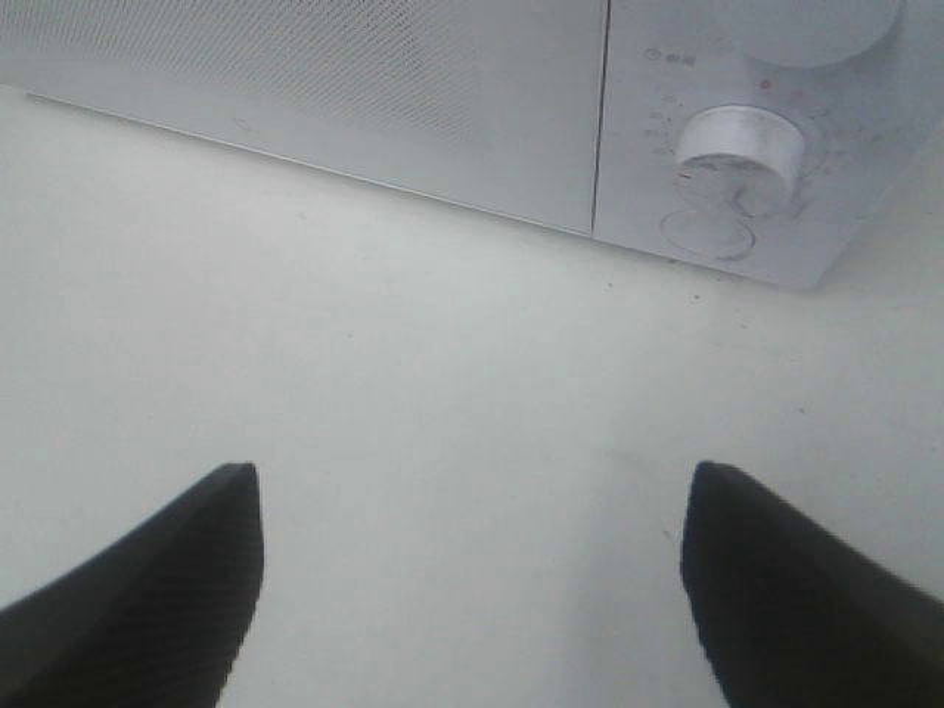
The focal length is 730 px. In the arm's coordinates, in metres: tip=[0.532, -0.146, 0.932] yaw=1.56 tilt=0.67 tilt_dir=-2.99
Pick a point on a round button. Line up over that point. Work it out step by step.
Round button: at (739, 154)
Spot straight below the gripper: (523, 536)
Offset right in the picture ~ 0.070 m
Offset up in the picture ~ 0.105 m
Picture right, in the arm's axes = (cos(yaw), sin(yaw)) = (cos(1.56), sin(1.56)) = (0.011, 1.000)
Picture up, in the arm's axes = (-sin(yaw), cos(yaw)) = (-1.000, 0.011)
Move = offset right * picture right + offset up * picture up = 0.070 * (0.011, 1.000) + 0.105 * (-1.000, 0.011) = (-0.104, 0.071) m
Goal = tip + move = (0.532, -0.146) + (-0.104, 0.071) = (0.428, -0.075) m
Distance to move = sqrt((-0.104)**2 + 0.071**2) = 0.126 m
Lined up already (within 0.02 m)? 0.126 >= 0.02, so no
